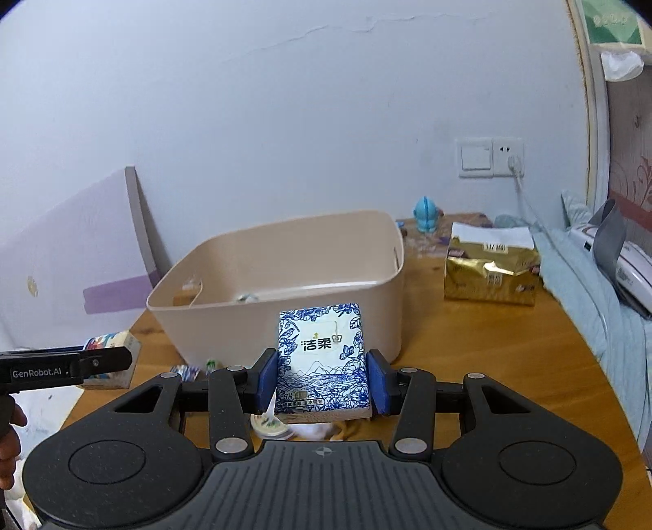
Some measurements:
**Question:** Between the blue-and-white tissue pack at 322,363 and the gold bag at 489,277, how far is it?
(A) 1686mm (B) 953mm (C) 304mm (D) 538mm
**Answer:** (C)

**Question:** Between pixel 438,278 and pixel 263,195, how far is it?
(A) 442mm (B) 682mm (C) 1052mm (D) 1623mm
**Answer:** (A)

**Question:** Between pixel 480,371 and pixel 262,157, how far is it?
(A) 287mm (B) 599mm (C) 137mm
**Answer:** (B)

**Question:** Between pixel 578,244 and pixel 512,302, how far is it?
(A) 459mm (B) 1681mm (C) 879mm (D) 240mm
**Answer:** (D)

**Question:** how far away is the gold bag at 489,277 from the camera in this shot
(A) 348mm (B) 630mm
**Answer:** (A)

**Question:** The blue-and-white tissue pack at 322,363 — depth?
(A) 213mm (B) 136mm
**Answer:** (B)

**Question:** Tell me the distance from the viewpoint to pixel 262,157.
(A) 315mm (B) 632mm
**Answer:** (B)

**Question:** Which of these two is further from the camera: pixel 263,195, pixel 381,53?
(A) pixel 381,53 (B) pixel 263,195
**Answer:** (B)

